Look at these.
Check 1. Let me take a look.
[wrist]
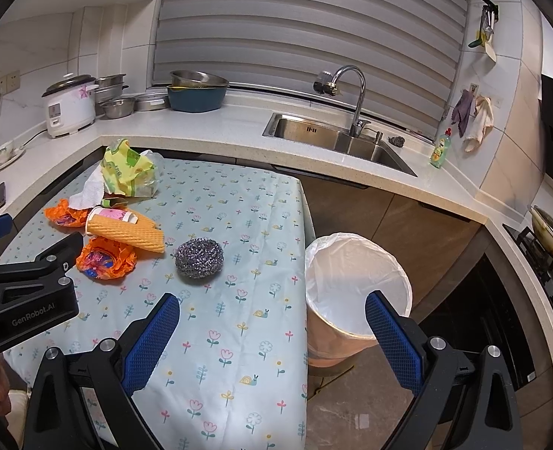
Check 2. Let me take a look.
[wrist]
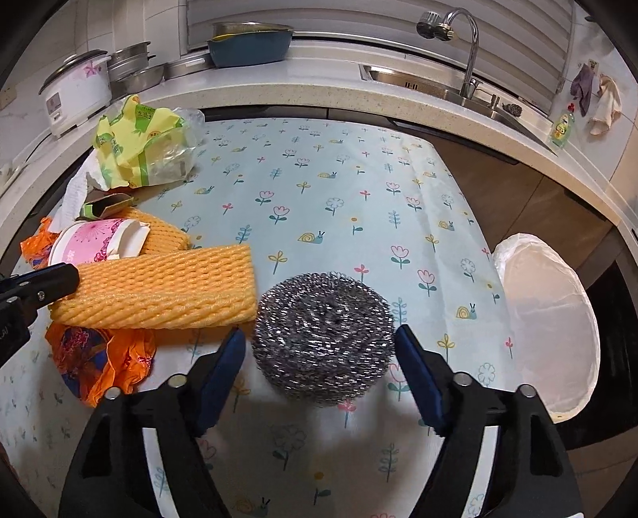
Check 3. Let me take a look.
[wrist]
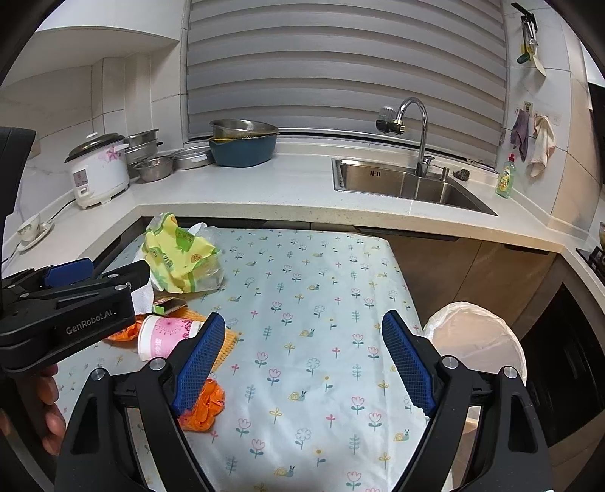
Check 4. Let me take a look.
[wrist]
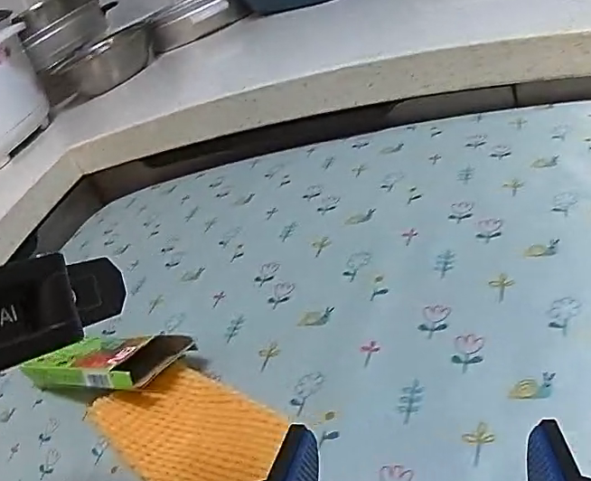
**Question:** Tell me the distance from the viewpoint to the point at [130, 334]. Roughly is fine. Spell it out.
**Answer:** forty centimetres

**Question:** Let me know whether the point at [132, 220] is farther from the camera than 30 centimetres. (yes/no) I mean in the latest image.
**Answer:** yes

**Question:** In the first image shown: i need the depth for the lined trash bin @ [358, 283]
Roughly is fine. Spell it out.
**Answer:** fifty-five centimetres

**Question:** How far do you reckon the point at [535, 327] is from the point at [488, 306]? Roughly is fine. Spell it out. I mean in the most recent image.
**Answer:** three centimetres

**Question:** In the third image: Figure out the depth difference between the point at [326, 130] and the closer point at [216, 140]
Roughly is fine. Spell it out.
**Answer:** twenty-three centimetres

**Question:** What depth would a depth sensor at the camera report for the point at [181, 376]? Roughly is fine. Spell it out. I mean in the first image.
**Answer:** twenty-two centimetres

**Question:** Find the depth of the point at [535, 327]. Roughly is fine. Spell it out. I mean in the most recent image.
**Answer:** twenty-five centimetres

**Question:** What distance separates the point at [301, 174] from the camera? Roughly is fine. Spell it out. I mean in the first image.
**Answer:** sixty-six centimetres

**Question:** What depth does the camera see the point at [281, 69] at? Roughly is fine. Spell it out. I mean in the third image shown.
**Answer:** eighty centimetres

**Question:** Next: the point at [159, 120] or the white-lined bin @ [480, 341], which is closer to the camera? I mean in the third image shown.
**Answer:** the white-lined bin @ [480, 341]

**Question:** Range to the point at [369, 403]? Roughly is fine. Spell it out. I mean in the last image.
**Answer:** twenty-six centimetres

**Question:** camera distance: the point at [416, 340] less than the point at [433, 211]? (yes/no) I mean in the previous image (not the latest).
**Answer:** yes

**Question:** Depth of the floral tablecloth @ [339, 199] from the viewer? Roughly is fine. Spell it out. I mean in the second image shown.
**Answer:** twenty-three centimetres

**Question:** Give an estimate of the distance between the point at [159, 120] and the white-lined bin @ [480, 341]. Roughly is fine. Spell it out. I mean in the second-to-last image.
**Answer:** one hundred fifty-five centimetres

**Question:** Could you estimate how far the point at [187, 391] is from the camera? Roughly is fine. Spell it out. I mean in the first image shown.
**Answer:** twenty centimetres

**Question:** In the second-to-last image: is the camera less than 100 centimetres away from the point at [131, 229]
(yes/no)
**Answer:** yes

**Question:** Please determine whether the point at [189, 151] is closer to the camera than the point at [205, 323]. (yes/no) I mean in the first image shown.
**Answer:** no

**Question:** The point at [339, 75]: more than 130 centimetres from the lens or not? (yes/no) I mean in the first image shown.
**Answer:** no

